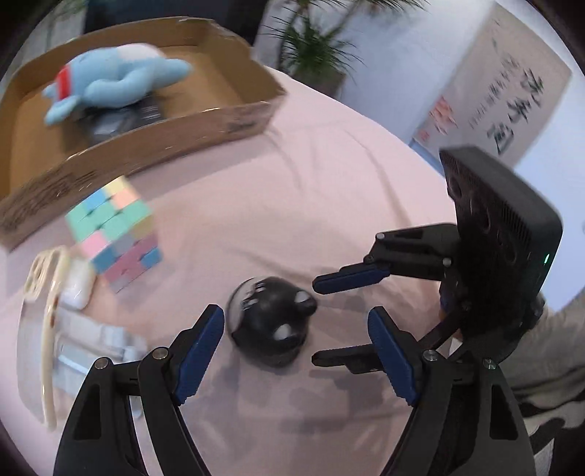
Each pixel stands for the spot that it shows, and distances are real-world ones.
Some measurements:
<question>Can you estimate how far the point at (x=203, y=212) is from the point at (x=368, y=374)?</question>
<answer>The distance separating the point at (x=368, y=374) and the point at (x=203, y=212) is roughly 239 millimetres.</answer>
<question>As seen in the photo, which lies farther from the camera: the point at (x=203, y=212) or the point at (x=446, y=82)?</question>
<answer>Of the point at (x=203, y=212) and the point at (x=446, y=82), the one sitting further away is the point at (x=446, y=82).</answer>
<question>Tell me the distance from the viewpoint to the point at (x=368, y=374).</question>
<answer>In this image, the depth of the point at (x=368, y=374) is roughly 188 millimetres.</answer>
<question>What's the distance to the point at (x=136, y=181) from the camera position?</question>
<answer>The range from the camera to the point at (x=136, y=181) is 222 millimetres.</answer>
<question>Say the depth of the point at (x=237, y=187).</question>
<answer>Along the camera's viewing axis, the point at (x=237, y=187) is 268 millimetres out.</answer>
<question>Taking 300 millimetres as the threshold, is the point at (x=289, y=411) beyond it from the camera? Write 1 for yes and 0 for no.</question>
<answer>0</answer>
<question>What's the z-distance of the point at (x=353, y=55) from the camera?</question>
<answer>From the lens, the point at (x=353, y=55) is about 1420 millimetres away.</answer>
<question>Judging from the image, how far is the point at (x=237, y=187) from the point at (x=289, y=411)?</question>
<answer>The distance of the point at (x=237, y=187) from the point at (x=289, y=411) is about 247 millimetres.</answer>
